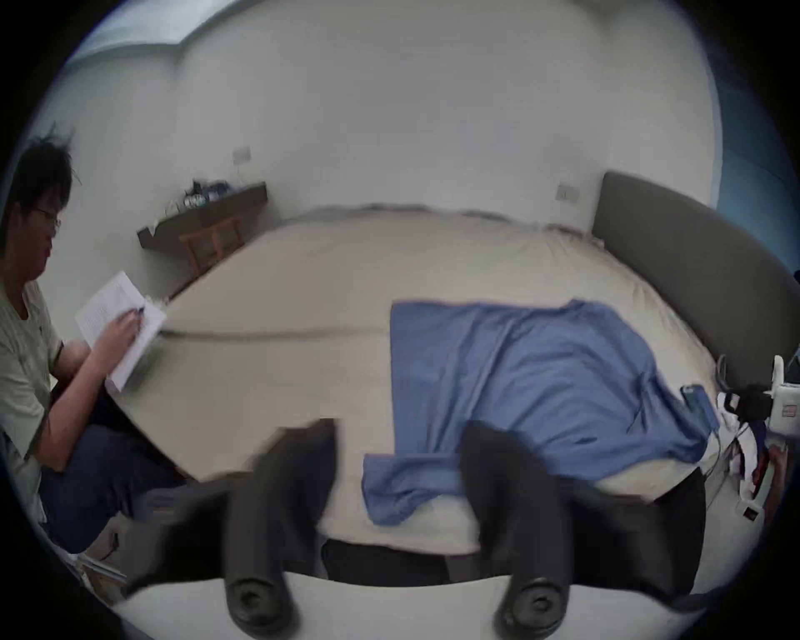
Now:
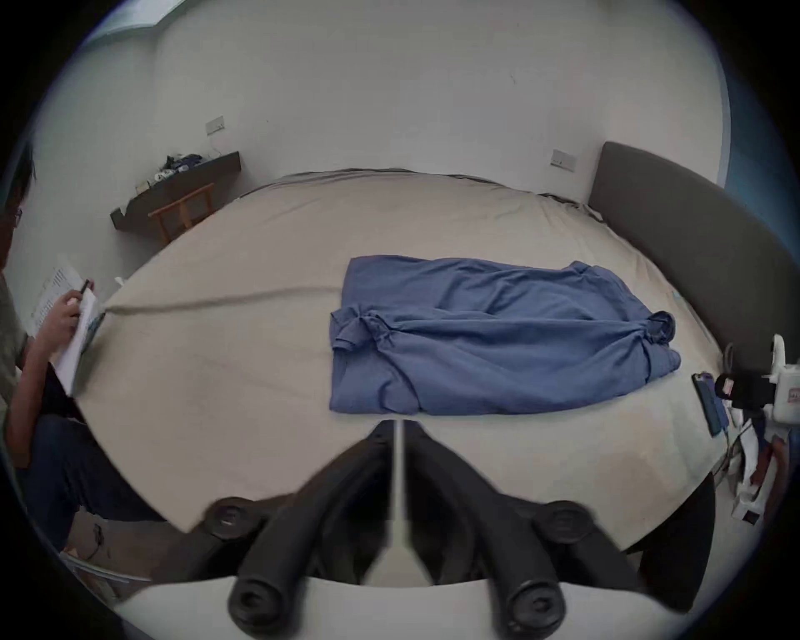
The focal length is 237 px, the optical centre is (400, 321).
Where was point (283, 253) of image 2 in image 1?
[332, 294]
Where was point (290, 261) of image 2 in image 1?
[340, 302]
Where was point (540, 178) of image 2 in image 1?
[546, 211]
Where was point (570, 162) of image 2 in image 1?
[574, 194]
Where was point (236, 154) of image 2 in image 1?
[263, 184]
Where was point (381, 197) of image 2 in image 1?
[406, 239]
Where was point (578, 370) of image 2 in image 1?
[571, 388]
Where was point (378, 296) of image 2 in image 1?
[419, 335]
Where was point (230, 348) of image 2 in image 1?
[303, 374]
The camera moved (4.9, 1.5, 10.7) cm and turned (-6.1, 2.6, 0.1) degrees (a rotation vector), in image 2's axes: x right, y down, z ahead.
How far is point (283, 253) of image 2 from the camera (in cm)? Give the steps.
Same point in image 1: (332, 294)
Lens distortion: too large to triangulate
Estimated depth ≈ 44.4 cm
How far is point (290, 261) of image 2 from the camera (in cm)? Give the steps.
Same point in image 1: (340, 302)
Lens distortion: too large to triangulate
Estimated depth ≈ 42.0 cm
